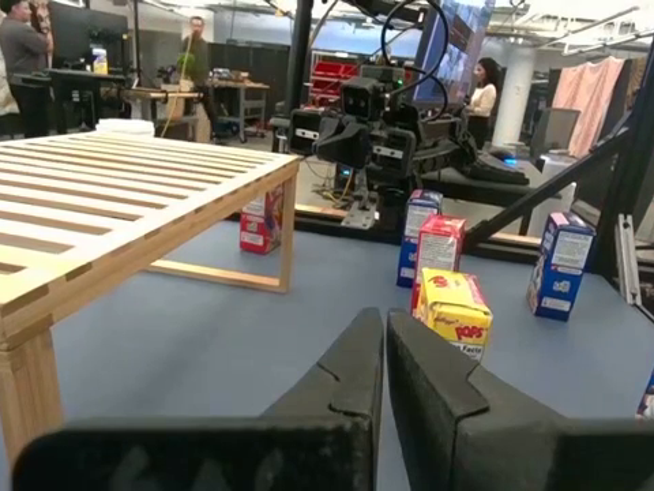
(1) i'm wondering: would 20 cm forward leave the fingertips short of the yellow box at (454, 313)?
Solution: No
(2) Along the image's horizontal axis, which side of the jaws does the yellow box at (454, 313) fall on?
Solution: Right
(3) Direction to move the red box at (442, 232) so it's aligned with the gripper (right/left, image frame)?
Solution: Left
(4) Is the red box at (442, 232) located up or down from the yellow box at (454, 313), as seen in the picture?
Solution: Up
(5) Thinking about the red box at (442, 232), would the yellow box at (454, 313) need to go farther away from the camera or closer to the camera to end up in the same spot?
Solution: Farther
